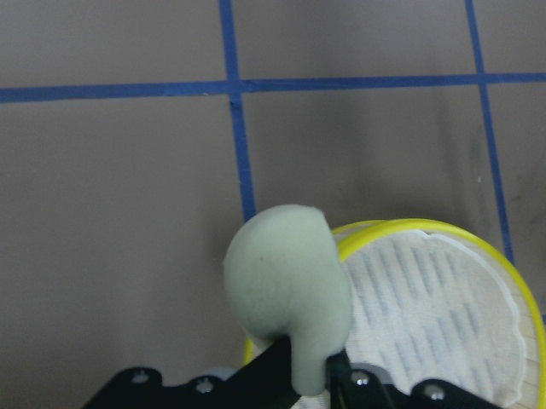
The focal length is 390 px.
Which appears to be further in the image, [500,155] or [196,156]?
[500,155]

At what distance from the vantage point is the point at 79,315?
25.3 cm

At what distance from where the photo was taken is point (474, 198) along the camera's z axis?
36.1 cm

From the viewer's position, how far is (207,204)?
0.284 meters

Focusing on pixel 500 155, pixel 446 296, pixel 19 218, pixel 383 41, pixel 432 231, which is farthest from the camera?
pixel 500 155

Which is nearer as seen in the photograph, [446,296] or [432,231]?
[432,231]

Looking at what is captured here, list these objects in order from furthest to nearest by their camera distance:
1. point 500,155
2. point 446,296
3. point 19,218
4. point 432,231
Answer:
1. point 500,155
2. point 446,296
3. point 432,231
4. point 19,218

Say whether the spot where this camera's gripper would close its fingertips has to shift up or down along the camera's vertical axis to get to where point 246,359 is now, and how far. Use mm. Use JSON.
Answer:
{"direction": "down", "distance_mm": 42}

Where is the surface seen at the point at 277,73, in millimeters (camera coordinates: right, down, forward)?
(1, -102, 310)

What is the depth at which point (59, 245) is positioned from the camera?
25.3 cm

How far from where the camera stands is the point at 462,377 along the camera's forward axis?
12.02 inches

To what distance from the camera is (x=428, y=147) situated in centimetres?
35.0

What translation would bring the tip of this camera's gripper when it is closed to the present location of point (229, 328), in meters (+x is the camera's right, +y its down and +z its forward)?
(-0.045, 0.031, 0.122)

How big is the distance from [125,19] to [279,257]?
0.750 feet

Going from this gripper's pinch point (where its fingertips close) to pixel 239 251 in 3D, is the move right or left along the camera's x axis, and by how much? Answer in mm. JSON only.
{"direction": "left", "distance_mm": 26}

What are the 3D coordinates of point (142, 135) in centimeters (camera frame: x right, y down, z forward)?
(-9.4, -4.7, 27.4)

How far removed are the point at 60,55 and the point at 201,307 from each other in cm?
19.5

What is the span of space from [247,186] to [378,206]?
113 millimetres

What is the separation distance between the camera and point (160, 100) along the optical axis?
0.280 m

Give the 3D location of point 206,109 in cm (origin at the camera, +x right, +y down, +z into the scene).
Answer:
(-5.1, -6.9, 29.0)

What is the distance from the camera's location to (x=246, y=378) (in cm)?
11.5

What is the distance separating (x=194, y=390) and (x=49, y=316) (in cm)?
18.6

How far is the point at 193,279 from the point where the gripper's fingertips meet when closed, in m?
0.136

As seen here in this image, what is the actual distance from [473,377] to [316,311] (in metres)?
0.240

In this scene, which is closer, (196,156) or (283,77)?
(196,156)

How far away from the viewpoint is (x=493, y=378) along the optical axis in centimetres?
30.6

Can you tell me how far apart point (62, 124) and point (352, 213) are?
0.220 meters
